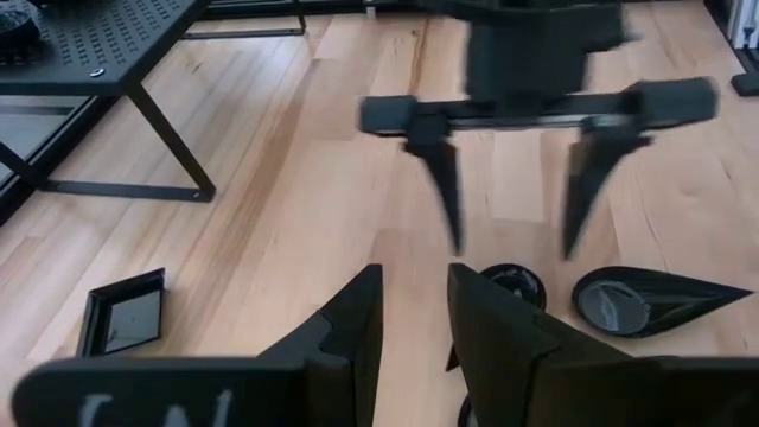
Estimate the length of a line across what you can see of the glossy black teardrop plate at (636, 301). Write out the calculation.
Actual size ≈ 4.0 cm
Edges: (656, 333), (664, 273)
Apparent size = √((664 − 656)² + (333 − 273)²) = 61 px
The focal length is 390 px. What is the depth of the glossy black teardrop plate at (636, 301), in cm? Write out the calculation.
Depth = focal length × actual size ÷ apparent size = 390 × 4.0 ÷ 61 = 25.6 cm
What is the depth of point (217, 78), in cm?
50.3
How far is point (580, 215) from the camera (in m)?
0.217
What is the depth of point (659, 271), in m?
0.271
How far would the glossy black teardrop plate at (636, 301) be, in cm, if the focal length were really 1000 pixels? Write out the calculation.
Depth = focal length × actual size ÷ apparent size = 1000 × 4.0 ÷ 61 = 65.6 cm
